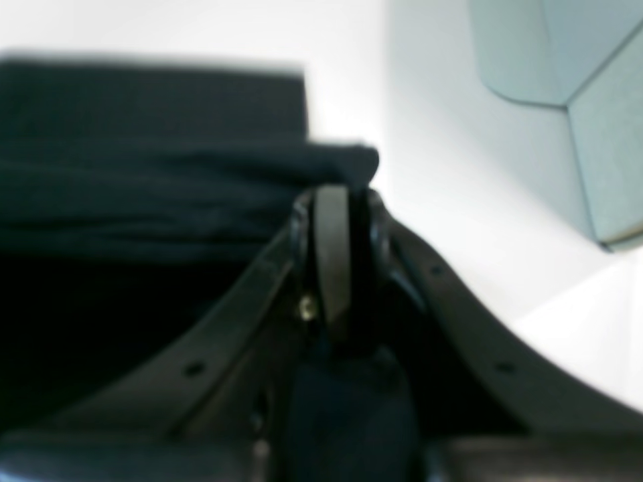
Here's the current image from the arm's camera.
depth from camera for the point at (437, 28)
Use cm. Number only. 26.0
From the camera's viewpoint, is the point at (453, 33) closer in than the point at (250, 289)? No.
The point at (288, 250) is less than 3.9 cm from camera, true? No.
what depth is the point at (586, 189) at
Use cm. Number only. 21.8
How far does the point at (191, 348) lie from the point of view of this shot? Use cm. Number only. 6.4
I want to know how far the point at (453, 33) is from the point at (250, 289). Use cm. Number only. 26.7
